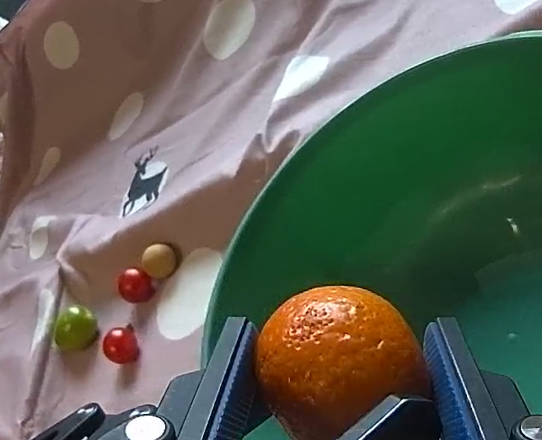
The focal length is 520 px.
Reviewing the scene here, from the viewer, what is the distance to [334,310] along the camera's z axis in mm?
105

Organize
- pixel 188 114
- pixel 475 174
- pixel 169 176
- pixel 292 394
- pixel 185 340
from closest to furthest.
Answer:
pixel 292 394
pixel 475 174
pixel 185 340
pixel 169 176
pixel 188 114

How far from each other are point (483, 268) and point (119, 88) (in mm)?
562

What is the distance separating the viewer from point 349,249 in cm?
24.7

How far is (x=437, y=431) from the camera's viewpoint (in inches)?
3.65

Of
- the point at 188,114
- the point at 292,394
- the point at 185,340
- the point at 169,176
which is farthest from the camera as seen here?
the point at 188,114

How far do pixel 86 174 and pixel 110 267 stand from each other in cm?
23.5

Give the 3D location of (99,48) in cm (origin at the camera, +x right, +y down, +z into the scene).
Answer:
(-23.5, -22.5, 64.8)

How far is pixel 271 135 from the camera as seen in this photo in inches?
13.24

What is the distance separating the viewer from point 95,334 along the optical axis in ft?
1.36

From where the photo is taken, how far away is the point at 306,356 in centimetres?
9.9

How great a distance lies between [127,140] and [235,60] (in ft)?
0.56

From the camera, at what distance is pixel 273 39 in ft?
1.52

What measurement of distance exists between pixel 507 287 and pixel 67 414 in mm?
343

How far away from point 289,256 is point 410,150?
73 millimetres

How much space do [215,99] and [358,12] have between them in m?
0.16

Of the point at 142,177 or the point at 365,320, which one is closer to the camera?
the point at 365,320

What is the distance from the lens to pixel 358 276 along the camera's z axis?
0.25 meters

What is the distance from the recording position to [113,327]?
40.1cm

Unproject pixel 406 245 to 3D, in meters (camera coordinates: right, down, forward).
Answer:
(0.065, 0.013, 0.244)

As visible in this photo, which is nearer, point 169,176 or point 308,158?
point 308,158

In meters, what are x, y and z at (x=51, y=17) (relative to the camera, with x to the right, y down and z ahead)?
(-0.320, -0.280, 0.654)

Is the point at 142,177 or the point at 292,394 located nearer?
the point at 292,394
